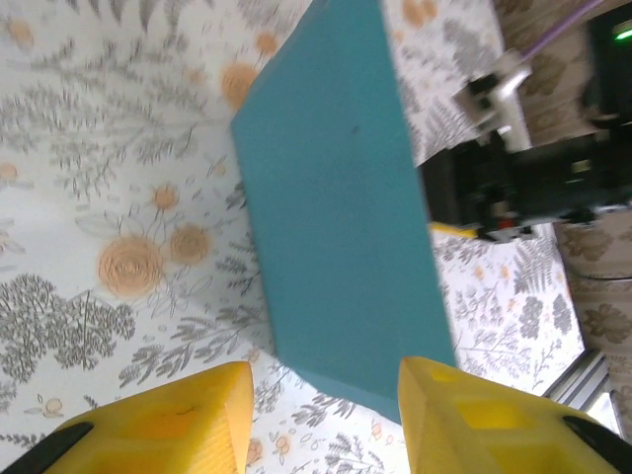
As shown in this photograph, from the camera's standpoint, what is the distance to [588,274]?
634 mm

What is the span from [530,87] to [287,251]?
0.593 m

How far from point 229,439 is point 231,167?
0.261 meters

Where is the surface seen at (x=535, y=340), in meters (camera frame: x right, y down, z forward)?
(0.303, 0.144, 0.535)

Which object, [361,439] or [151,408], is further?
[361,439]

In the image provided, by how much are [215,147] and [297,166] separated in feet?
0.357

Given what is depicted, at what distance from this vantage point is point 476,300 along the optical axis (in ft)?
1.539

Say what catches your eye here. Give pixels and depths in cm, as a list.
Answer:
- teal panel (336, 197): 19.6 cm

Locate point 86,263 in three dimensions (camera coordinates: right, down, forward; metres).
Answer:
(-0.149, 0.016, 0.244)

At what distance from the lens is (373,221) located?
174mm

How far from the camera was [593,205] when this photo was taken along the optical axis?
0.828 ft

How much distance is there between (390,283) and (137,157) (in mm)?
204

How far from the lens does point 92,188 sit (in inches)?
9.92

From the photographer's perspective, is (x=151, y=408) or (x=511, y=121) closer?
(x=151, y=408)

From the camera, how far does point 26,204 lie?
0.756ft

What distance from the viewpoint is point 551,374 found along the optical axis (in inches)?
21.48

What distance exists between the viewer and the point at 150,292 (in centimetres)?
26.3

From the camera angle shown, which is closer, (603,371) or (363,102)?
(363,102)
